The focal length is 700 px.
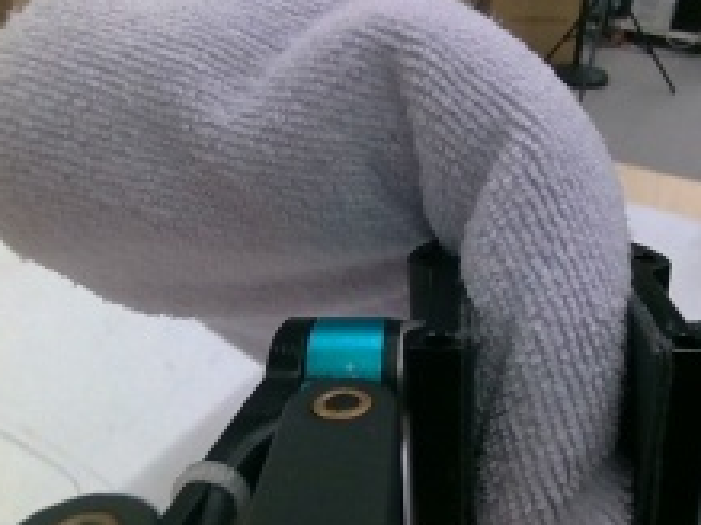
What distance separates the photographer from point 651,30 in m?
3.008

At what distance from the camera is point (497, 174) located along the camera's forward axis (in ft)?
0.270

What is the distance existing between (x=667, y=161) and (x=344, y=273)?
214.7cm

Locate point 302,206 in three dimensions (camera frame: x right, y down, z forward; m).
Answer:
(-0.006, -0.008, 0.096)

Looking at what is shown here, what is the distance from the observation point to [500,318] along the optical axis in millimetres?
78

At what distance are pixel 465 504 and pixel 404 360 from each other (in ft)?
0.063

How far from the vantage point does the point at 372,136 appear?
0.089 meters

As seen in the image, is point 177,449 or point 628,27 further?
point 628,27

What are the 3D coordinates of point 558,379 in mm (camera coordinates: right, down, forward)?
(23, 13, 75)

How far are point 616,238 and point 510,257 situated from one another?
14 millimetres

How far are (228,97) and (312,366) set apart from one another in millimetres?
36

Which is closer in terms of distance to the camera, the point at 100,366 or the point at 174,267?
the point at 174,267

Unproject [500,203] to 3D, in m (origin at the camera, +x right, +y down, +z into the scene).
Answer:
(0.018, -0.007, 0.081)

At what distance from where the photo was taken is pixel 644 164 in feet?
6.457

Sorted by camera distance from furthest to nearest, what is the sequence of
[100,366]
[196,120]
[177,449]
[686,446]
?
1. [100,366]
2. [177,449]
3. [196,120]
4. [686,446]

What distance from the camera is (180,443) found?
0.278 m

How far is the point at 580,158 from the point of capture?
0.082m

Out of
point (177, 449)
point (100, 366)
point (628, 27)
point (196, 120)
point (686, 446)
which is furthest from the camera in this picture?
point (628, 27)

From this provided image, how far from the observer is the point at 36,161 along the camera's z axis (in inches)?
3.93

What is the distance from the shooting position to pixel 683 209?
460mm

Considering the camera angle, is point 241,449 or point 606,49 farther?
point 606,49
